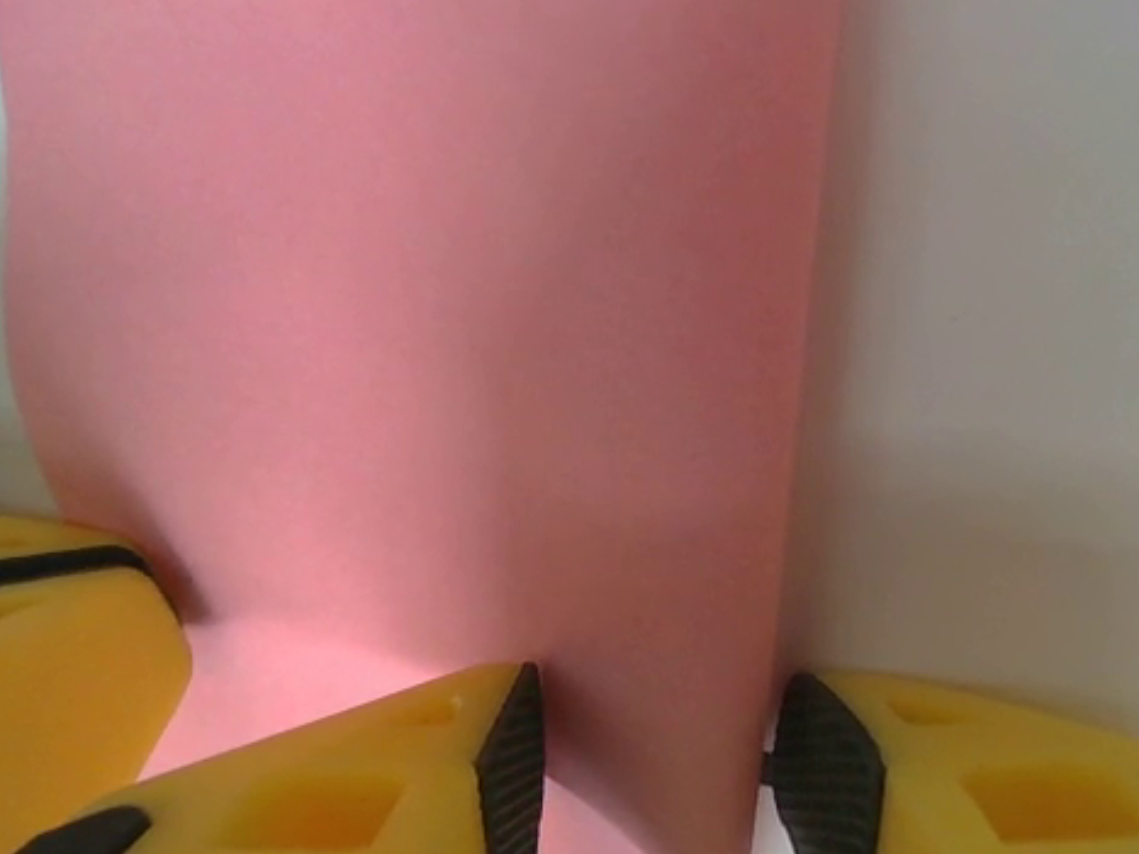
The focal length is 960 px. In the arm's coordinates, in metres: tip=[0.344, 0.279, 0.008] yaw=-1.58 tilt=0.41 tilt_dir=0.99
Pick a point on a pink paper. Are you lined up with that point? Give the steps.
Pink paper: pixel (419, 69)
Spot straight below the gripper: (680, 708)
Gap right in the image: about -0.021 m
Gap up in the image: about 0.060 m
Image right, in the arm's axes = (cos(yaw), sin(yaw)) = (cos(-1.58), sin(-1.58)) = (-0.009, -1.000)
Image up, in the arm's axes = (-sin(yaw), cos(yaw)) = (1.000, -0.009)
Move = gap right * image right + gap up * image up = -0.021 * (-0.009, -1.000) + 0.060 * (1.000, -0.009) = (0.060, 0.020) m
Goal = tip + move = (0.344, 0.279) + (0.060, 0.020) = (0.404, 0.299) m
Distance to move = sqrt(0.060^2 + 0.020^2) = 0.063 m
Lined up (within 0.02 m)? 0.063 >= 0.02, so no
